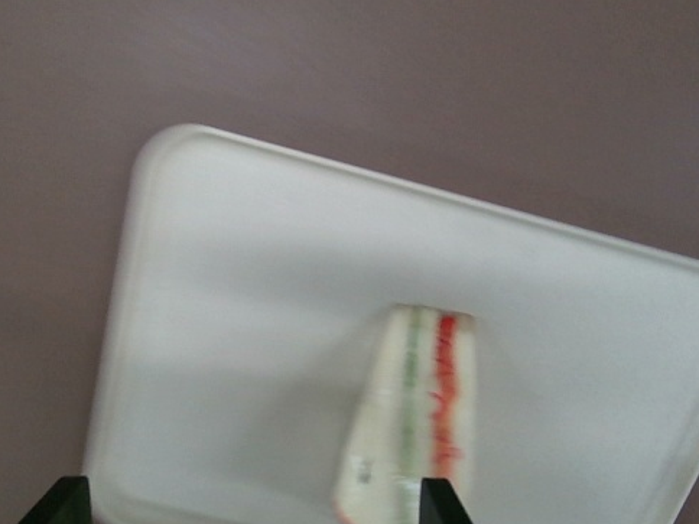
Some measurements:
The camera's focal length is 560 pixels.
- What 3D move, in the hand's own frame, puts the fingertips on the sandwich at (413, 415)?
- Right by 8.1 cm, down by 4.2 cm, forward by 17.0 cm.
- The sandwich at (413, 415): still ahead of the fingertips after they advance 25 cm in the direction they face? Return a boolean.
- False
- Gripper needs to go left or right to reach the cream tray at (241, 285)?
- Left.
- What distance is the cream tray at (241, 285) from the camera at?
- 33.1 cm.
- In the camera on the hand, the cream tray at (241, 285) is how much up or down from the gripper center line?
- Up by 3.6 cm.
